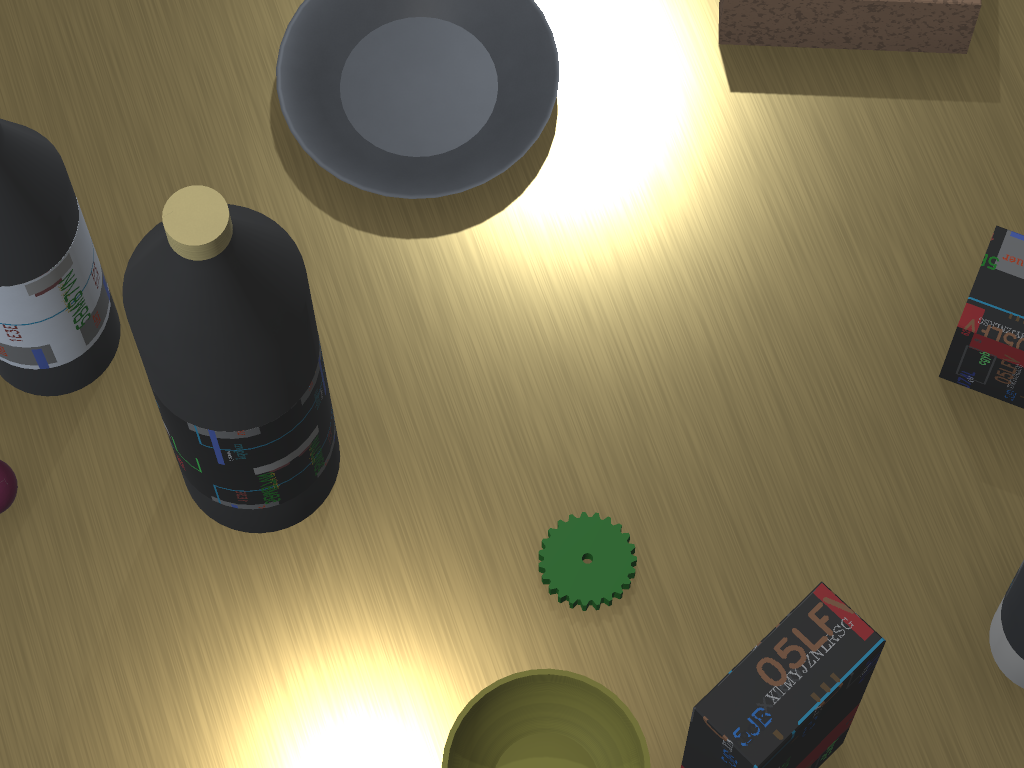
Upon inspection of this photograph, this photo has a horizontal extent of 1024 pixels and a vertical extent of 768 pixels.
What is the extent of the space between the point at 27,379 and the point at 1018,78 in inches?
23.60

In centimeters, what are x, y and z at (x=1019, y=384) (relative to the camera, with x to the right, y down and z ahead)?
(27.8, 0.0, 147.4)

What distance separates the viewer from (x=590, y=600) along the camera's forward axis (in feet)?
4.760

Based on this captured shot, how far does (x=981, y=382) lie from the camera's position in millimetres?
1491

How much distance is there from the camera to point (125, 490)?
148.7 cm

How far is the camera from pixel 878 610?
1.457 metres

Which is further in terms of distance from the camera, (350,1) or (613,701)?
(350,1)

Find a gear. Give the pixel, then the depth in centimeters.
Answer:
(581,575), 145.6 centimeters

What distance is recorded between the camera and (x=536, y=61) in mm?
1567

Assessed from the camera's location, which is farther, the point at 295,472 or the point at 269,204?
the point at 269,204

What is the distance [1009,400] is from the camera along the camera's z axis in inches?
58.96

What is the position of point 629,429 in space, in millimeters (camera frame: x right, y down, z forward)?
(65, 25, 1498)

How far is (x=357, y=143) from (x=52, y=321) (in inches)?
9.13

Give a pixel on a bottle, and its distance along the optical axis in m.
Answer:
(234,361), 1.259 m

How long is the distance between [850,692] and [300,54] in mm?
524

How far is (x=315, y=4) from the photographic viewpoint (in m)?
1.578

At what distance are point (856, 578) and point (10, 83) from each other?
572 millimetres

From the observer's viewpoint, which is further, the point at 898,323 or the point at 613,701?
the point at 898,323

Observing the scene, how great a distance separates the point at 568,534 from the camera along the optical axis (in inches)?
57.66
